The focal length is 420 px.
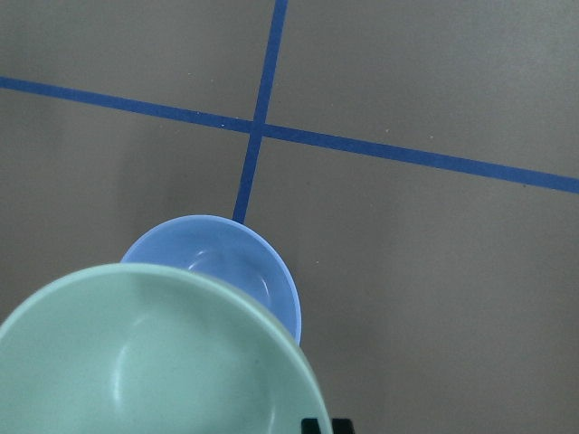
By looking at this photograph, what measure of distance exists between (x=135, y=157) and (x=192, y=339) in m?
0.203

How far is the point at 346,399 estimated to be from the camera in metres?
0.310

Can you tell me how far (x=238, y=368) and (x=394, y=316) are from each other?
152 mm

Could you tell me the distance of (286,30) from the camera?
1.063ft

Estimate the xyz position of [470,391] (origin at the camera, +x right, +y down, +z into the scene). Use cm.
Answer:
(12.8, 12.5, 29.5)

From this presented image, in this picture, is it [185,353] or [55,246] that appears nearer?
[185,353]

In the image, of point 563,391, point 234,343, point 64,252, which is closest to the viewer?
point 234,343

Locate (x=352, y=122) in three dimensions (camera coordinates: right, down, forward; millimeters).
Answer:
(47, -70, 313)

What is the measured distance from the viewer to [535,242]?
0.289m

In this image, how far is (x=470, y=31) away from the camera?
0.299 m

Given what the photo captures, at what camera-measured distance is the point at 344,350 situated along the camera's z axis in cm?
31.1

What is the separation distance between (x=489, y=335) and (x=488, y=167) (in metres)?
0.119

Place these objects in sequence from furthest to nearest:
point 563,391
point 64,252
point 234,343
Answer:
point 64,252 → point 563,391 → point 234,343

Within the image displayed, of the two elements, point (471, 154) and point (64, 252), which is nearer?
point (471, 154)

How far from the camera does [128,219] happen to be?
0.344 meters

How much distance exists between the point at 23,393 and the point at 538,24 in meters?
0.373

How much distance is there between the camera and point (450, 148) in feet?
0.986

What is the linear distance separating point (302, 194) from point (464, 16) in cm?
17.4

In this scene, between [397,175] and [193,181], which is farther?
[193,181]

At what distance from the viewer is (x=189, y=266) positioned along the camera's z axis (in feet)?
1.039

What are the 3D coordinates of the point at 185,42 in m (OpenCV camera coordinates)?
(-0.084, -0.141, 0.338)

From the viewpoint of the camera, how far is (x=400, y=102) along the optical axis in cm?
30.7

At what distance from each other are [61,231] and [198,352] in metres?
0.229
